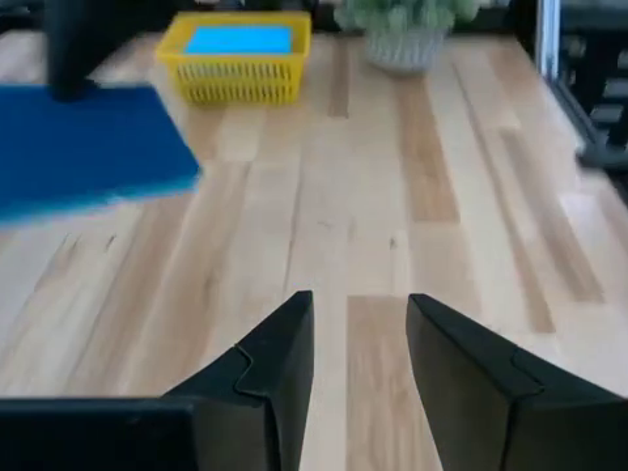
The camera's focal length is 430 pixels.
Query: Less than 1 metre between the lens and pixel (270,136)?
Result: yes
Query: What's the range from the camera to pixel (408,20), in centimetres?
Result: Looks like 44.8 centimetres.
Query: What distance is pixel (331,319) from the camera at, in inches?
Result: Its depth is about 11.4 inches.
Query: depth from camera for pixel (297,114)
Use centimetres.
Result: Roughly 47.2 centimetres.
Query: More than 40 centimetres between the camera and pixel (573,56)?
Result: yes
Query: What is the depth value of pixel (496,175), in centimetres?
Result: Somewhere near 38.9 centimetres.
